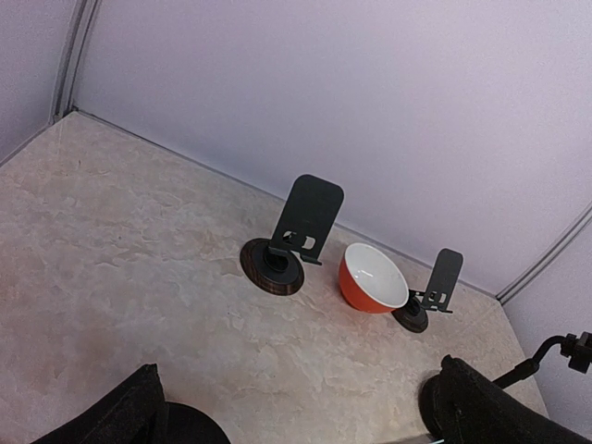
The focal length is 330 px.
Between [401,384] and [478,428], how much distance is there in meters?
0.36

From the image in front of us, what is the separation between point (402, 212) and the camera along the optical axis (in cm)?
64.1

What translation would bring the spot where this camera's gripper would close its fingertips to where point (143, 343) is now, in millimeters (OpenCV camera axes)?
(-141, 60, 168)

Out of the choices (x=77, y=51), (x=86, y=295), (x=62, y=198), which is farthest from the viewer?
(x=77, y=51)

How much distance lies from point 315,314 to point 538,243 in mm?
709

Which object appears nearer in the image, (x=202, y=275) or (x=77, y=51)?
(x=202, y=275)

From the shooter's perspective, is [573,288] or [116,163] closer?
[116,163]

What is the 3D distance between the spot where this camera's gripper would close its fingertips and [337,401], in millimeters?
270

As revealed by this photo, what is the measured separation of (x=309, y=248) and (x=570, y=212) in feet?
2.48

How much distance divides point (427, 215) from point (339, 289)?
30.4 cm

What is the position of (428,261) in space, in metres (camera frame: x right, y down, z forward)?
(0.315, 0.092, 0.735)

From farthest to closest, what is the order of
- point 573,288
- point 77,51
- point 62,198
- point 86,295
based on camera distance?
point 573,288 > point 77,51 > point 62,198 > point 86,295

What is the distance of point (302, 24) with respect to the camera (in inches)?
16.50

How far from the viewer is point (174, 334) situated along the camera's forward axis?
28.6cm

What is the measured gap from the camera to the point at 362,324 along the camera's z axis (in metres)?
0.43

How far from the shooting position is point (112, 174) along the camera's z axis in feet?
1.27

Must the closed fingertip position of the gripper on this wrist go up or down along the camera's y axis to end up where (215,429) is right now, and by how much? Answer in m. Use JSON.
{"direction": "down", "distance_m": 0.104}

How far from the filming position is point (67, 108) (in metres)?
0.45

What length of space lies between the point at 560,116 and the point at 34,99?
0.95 metres

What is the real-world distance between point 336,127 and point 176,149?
282 millimetres

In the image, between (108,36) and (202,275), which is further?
(108,36)

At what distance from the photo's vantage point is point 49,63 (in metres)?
0.36

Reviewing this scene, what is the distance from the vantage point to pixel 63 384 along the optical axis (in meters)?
0.19

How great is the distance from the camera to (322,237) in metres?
0.39

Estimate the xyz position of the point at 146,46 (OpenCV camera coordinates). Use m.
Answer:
(-0.234, -0.275, 0.423)

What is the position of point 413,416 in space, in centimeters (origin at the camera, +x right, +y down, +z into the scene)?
(14.9, 24.7, 34.7)

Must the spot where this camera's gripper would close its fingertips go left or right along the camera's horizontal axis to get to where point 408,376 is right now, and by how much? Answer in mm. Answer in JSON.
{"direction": "right", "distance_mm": 152}
